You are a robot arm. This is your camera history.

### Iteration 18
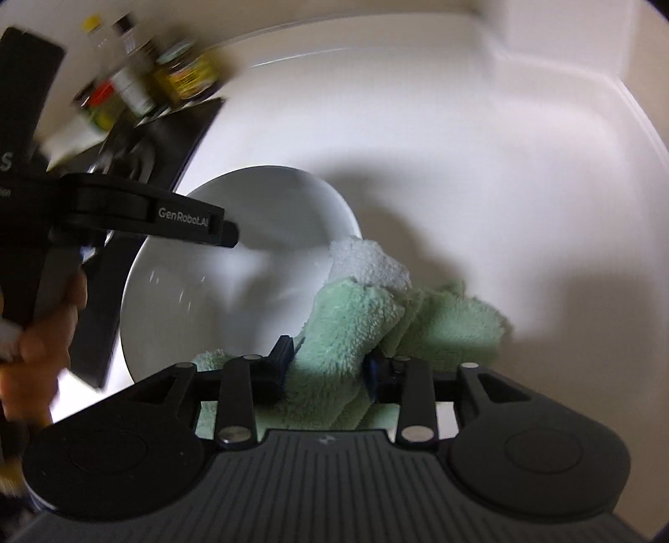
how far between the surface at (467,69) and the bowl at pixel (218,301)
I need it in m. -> Around 0.407 metres, point to point.
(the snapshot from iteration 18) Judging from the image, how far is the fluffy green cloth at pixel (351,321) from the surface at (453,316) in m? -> Roughly 0.105 metres.

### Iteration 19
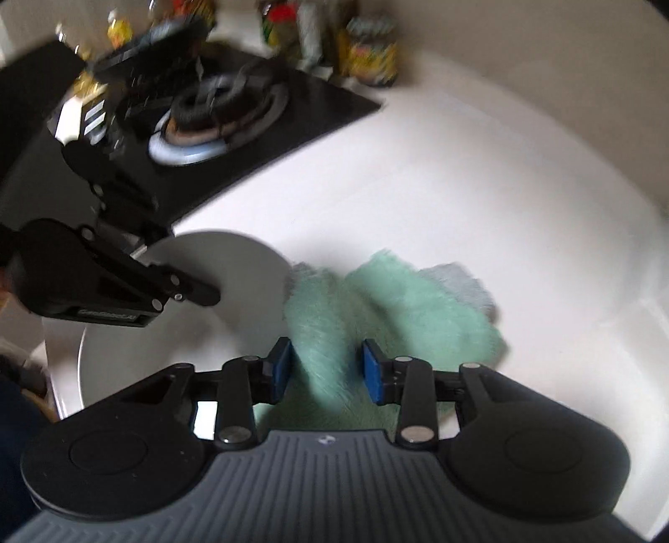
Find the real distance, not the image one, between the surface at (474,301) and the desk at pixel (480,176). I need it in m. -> I'd say 0.151 metres.
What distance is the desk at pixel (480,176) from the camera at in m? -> It's 0.294 metres away.
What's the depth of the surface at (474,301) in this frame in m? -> 0.224 metres or so.
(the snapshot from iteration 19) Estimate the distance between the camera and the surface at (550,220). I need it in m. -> 0.257 metres or so.
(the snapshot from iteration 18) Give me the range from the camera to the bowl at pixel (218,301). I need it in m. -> That's 0.225 metres.
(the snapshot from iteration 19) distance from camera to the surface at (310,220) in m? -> 0.286 metres or so.
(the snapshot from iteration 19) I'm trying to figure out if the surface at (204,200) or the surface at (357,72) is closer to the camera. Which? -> The nearer one is the surface at (204,200).
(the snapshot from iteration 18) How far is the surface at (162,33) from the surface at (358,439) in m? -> I'd say 0.646 metres.
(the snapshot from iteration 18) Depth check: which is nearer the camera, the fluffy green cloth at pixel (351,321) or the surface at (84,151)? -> The fluffy green cloth at pixel (351,321) is nearer the lens.
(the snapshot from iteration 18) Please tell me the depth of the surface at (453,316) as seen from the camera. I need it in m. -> The depth is 0.187 metres.
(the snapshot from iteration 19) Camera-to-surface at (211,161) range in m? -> It's about 0.340 metres away.
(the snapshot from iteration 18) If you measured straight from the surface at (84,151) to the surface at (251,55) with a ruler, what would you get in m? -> Around 0.492 metres, point to point.
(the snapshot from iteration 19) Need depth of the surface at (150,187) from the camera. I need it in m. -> It's about 0.332 metres away.
